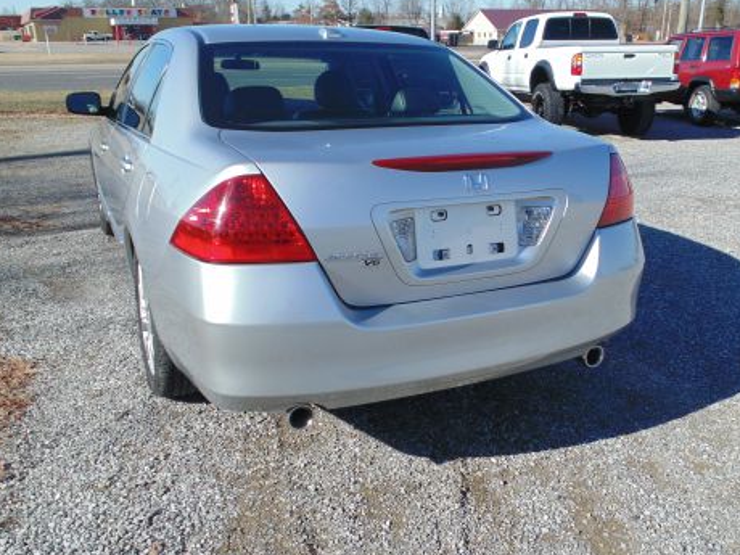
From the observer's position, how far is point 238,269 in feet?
7.10

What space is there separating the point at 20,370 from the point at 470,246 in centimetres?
241

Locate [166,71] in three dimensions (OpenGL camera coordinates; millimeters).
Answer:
(-906, 918, -3228)

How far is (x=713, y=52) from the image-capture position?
13470 millimetres

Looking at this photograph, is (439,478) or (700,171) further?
(700,171)

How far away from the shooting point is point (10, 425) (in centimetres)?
303

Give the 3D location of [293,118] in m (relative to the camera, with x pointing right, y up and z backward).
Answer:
(-0.30, 0.63, -2.83)

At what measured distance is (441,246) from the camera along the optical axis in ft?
7.67

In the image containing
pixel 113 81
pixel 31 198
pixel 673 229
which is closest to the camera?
pixel 673 229

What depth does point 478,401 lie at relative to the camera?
3.23 m

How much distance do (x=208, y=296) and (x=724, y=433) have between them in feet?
7.20

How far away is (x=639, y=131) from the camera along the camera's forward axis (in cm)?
1201

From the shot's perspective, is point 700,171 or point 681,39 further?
point 681,39

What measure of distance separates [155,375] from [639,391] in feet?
7.18

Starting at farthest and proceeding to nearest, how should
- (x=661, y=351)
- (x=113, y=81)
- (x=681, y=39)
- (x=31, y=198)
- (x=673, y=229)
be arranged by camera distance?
(x=113, y=81) > (x=681, y=39) > (x=31, y=198) > (x=673, y=229) > (x=661, y=351)

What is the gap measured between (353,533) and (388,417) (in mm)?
771

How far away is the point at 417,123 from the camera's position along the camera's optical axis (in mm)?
2742

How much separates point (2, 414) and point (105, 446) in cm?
59

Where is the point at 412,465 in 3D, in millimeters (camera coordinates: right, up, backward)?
(166, -731, -2760)

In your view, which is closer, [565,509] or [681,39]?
[565,509]

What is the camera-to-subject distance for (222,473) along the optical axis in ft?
8.88

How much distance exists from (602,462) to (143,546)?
1699mm

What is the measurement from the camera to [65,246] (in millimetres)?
5691
